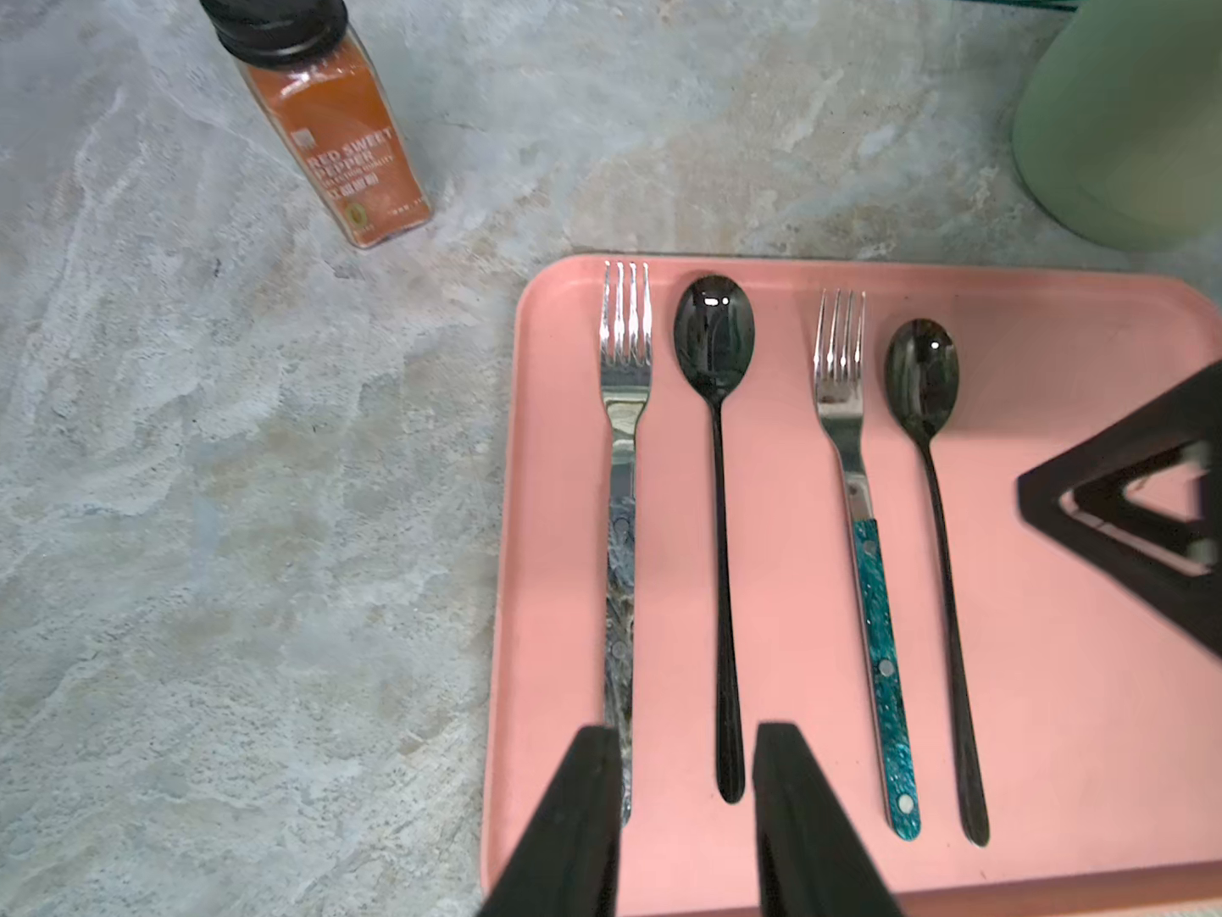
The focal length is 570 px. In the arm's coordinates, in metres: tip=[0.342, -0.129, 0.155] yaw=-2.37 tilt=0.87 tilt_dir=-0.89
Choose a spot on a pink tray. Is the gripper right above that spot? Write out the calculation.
Pink tray: pixel (1073, 748)
Spot straight below the gripper: (653, 705)
Error right in the image ~ 0.177 m
Error up in the image ~ -0.017 m
Image right, in the arm's axes = (cos(yaw), sin(yaw)) = (cos(-2.37), sin(-2.37)) = (-0.717, -0.697)
Image up, in the arm's axes = (-sin(yaw), cos(yaw)) = (0.697, -0.717)
Move = error right * image right + error up * image up = 0.177 * (-0.717, -0.697) + (-0.017) * (0.697, -0.717) = (-0.139, -0.111) m
New position = tip + move = (0.342, -0.129) + (-0.139, -0.111) = (0.203, -0.240) m
Length of the move = sqrt((-0.139)**2 + (-0.111)**2) = 0.178 m
Lined up (within 0.02 m)? 0.178 >= 0.02, so no
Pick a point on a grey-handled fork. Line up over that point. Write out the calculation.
Grey-handled fork: pixel (624, 439)
Spot straight below the gripper: (653, 705)
Error right in the image ~ -0.015 m
Error up in the image ~ 0.104 m
Image right, in the arm's axes = (cos(yaw), sin(yaw)) = (cos(-2.37), sin(-2.37)) = (-0.717, -0.697)
Image up, in the arm's axes = (-sin(yaw), cos(yaw)) = (0.697, -0.717)
Move = error right * image right + error up * image up = -0.015 * (-0.717, -0.697) + 0.104 * (0.697, -0.717) = (0.083, -0.064) m
New position = tip + move = (0.342, -0.129) + (0.083, -0.064) = (0.425, -0.193) m
Length of the move = sqrt(0.083**2 + (-0.064)**2) = 0.105 m
Lined up before moving (within 0.02 m)? 0.105 >= 0.02, so no
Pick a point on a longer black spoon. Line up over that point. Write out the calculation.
Longer black spoon: pixel (715, 439)
Spot straight below the gripper: (653, 705)
Error right in the image ~ 0.027 m
Error up in the image ~ 0.105 m
Image right, in the arm's axes = (cos(yaw), sin(yaw)) = (cos(-2.37), sin(-2.37)) = (-0.717, -0.697)
Image up, in the arm's axes = (-sin(yaw), cos(yaw)) = (0.697, -0.717)
Move = error right * image right + error up * image up = 0.027 * (-0.717, -0.697) + 0.105 * (0.697, -0.717) = (0.054, -0.094) m
New position = tip + move = (0.342, -0.129) + (0.054, -0.094) = (0.396, -0.223) m
Length of the move = sqrt(0.054**2 + (-0.094)**2) = 0.108 m
Lined up before moving (within 0.02 m)? 0.108 >= 0.02, so no
